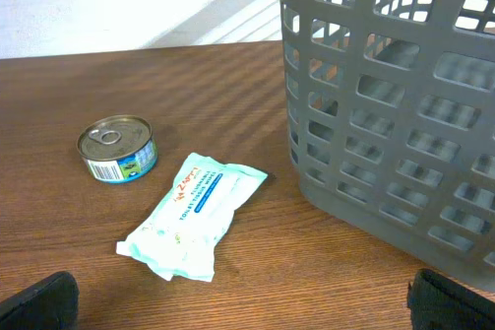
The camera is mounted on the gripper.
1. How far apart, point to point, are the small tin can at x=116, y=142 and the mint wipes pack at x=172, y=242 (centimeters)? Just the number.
14
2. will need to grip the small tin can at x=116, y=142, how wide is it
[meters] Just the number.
0.07
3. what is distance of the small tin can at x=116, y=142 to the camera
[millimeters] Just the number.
324
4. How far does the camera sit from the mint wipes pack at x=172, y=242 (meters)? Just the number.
0.25
